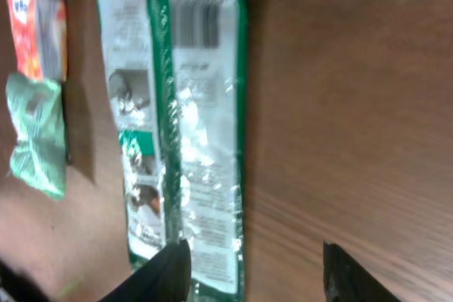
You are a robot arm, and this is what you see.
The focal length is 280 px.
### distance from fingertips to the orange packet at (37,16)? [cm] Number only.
28

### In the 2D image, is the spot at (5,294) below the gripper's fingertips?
yes

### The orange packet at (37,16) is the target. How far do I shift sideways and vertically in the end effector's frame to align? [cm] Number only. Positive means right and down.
[-19, -8]

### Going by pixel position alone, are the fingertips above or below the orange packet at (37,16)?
below

